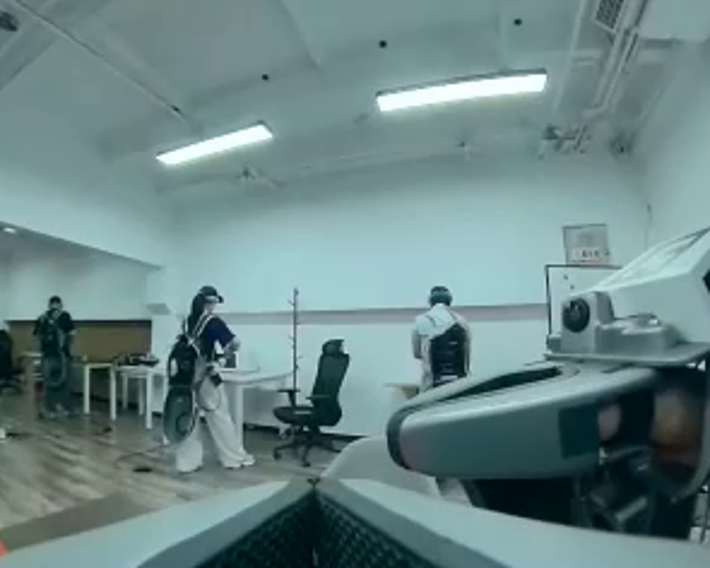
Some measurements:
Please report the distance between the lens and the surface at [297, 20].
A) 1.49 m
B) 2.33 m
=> B
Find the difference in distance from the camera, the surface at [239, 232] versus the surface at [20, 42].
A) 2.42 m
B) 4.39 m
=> A
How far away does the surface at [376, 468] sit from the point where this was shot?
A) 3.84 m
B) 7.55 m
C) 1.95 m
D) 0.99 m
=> D
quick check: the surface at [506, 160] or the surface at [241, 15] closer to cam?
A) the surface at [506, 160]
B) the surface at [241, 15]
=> B
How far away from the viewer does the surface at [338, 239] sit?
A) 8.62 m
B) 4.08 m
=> B
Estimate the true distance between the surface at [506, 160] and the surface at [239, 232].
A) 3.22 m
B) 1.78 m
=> A
